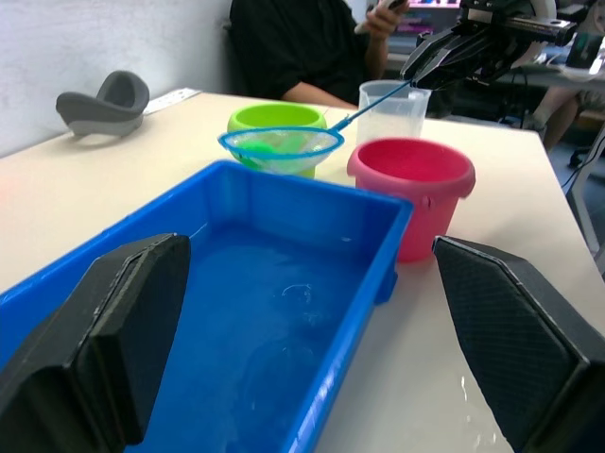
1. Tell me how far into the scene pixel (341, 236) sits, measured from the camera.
0.339 meters
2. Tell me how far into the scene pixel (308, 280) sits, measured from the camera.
0.328 meters
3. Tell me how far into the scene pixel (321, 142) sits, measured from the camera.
0.404 meters
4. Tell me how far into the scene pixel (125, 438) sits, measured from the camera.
0.067 meters
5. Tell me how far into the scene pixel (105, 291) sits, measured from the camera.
0.064 meters
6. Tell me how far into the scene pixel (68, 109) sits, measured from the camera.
0.609 meters
